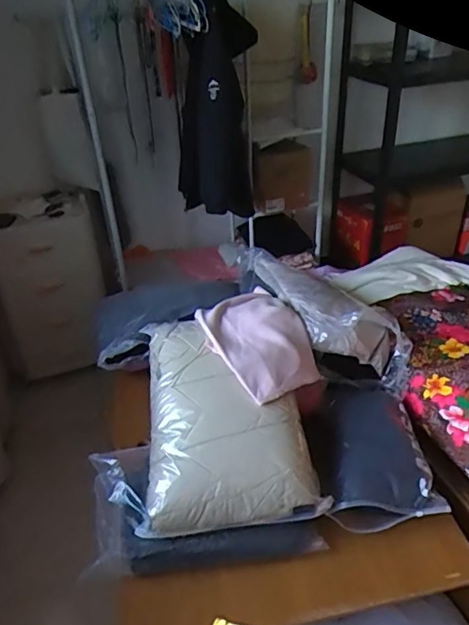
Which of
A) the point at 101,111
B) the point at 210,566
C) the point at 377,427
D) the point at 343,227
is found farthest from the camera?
the point at 343,227

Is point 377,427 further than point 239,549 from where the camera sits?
Yes

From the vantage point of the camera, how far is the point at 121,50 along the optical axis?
206.8cm

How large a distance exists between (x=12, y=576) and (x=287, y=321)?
3.580 feet

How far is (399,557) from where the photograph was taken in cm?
111.4

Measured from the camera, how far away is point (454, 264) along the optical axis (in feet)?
5.875

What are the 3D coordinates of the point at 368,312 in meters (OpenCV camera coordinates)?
(0.331, 0.000, 1.254)

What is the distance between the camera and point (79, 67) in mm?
1870

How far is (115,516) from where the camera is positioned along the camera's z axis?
1166 mm

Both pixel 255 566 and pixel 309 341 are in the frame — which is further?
pixel 309 341

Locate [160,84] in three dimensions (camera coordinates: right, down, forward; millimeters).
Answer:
(-311, -959, 2111)

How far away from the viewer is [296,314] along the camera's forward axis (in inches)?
51.22

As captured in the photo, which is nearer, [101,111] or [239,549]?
[239,549]

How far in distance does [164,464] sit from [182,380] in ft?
0.664

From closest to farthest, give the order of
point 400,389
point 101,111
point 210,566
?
point 210,566 < point 400,389 < point 101,111

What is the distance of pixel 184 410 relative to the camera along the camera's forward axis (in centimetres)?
115.9

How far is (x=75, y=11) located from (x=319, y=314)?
4.663ft

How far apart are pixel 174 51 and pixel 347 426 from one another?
1.597 metres

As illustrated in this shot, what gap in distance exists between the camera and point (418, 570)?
1.102 meters

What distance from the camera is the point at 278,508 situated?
3.468 ft

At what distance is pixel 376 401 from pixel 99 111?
149.9cm

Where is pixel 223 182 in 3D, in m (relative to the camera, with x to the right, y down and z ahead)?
(-0.040, -0.459, 1.780)

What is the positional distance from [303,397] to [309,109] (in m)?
1.514
